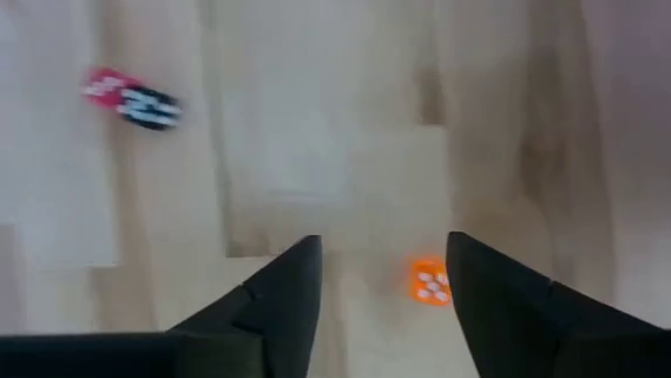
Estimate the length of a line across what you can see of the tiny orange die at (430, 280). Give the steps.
Physical size ≈ 1.7 cm
Edges: (430, 256), (430, 304)
Size in the image = 304 - 256 = 48 px
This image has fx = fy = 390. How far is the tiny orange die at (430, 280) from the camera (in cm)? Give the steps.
Distance = focal length · physical size / size in the image = 390 · 1.7 / 48 = 13.8 cm
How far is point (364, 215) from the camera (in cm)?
14.7
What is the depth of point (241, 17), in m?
0.147
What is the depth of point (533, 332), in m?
0.065
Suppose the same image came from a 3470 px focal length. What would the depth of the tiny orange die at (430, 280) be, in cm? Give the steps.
Distance = focal length · physical size / size in the image = 3470 · 1.7 / 48 = 122.9 cm
